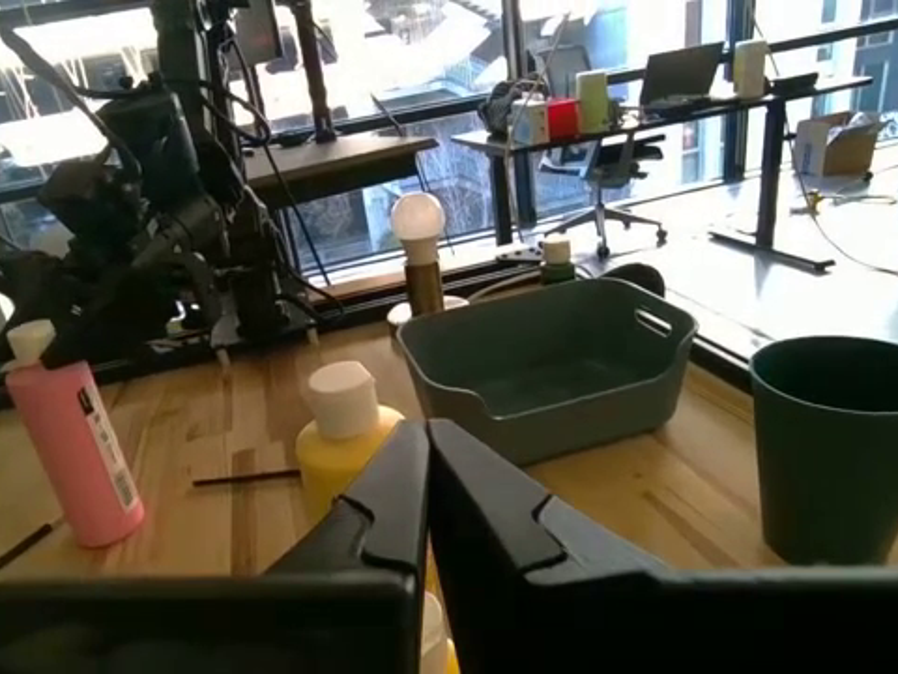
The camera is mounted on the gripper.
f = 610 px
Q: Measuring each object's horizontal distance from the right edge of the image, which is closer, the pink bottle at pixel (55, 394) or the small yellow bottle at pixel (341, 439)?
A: the small yellow bottle
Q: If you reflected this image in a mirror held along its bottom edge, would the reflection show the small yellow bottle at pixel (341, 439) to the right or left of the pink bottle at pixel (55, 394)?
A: right
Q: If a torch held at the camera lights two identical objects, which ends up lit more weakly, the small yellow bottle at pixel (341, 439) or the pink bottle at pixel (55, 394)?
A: the pink bottle
